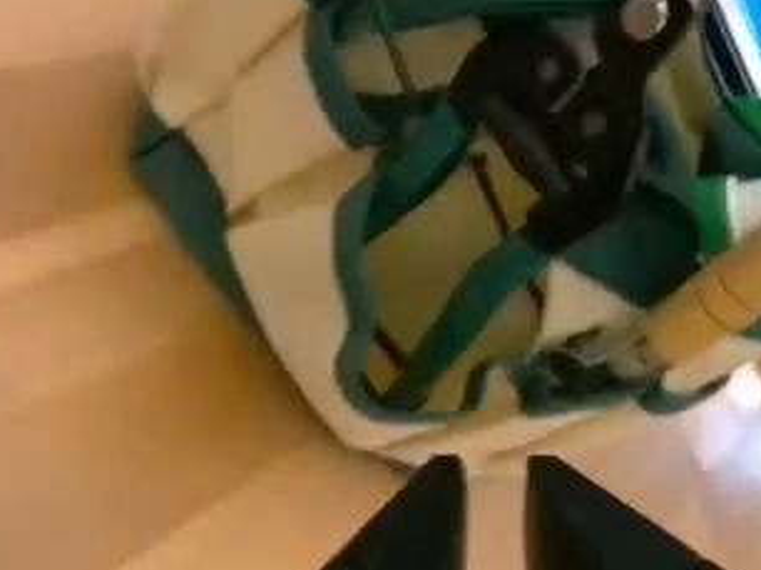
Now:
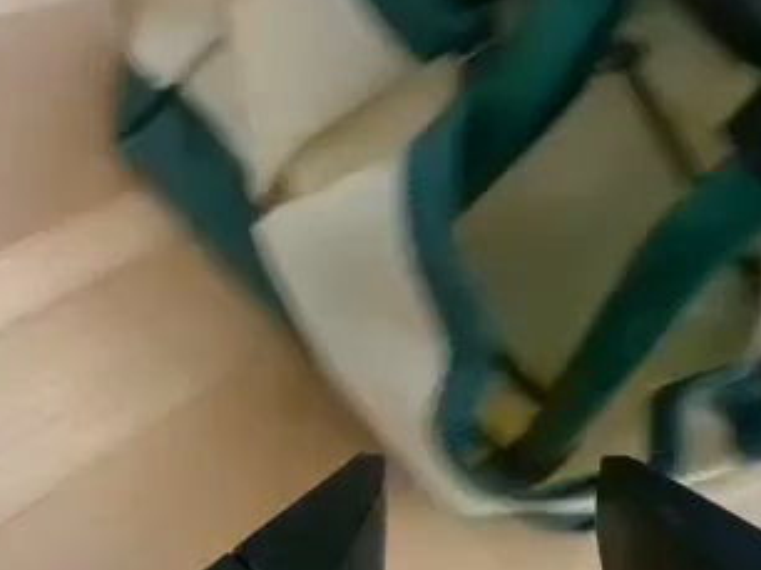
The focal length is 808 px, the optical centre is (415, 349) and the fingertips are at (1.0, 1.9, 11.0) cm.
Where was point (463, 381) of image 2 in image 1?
[356, 349]
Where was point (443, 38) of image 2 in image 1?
[366, 136]
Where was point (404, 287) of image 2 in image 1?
[329, 285]
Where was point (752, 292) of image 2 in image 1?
[537, 310]
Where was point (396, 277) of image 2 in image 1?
[325, 278]
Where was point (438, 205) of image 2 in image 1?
[354, 236]
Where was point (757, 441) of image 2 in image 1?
[534, 406]
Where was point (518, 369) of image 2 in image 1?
[389, 343]
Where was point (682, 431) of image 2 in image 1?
[487, 393]
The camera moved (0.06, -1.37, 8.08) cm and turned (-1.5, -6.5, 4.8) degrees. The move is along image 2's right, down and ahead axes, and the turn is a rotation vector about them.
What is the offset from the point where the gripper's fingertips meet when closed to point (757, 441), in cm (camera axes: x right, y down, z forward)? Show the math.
Same point in image 1: (534, 406)
Lens distortion: small
Corrected for the turn = (534, 406) rotated by (1.5, 6.5, -4.8) degrees = (633, 372)
Shift in x = 633 - 757 = -124 px
Pixels from centre = 633 - 415 = 218 px
Depth = (focal length · move right - pixels from centre · move ahead) / shift = (808 · 0.06 - 218 · 8.08) / (-124) = (48.48 - 1761.44) / (-124) = -1712.96 / (-124) = 13.8 cm
Right of the camera = (x - centre x) · depth / focal length = (757 - 415) · 13.8 / 808 = 5.8 cm
Down from the camera = (y - centre y) · depth / focal length = (441 - 349) · 13.8 / 808 = 1.6 cm
Offset = (right, down, depth) - fingertips = (5.8, 1.6, 13.8) - (1.0, 1.9, 11.0) = (4.8, -0.3, 2.8) cm
Would closing now pinch that exact spot? no
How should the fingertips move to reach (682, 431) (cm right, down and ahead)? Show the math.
Same point in image 1: (487, 393)
Lens distortion: small
Corrected for the turn = (487, 393) rotated by (1.5, 6.5, -4.8) degrees = (583, 362)
Shift in x = 583 - 682 = -99 px
Pixels from centre = 583 - 415 = 168 px
Depth = (focal length · move right - pixels from centre · move ahead) / shift = (808 · 0.06 - 168 · 8.08) / (-99) = (48.48 - 1357.44) / (-99) = -1308.96 / (-99) = 13.2 cm
Right of the camera = (x - centre x) · depth / focal length = (682 - 415) · 13.2 / 808 = 4.4 cm
Down from the camera = (y - centre y) · depth / focal length = (431 - 349) · 13.2 / 808 = 1.3 cm
Offset = (right, down, depth) - fingertips = (4.4, 1.3, 13.2) - (1.0, 1.9, 11.0) = (3.4, -0.6, 2.2) cm
Would closing now pinch that exact spot? no
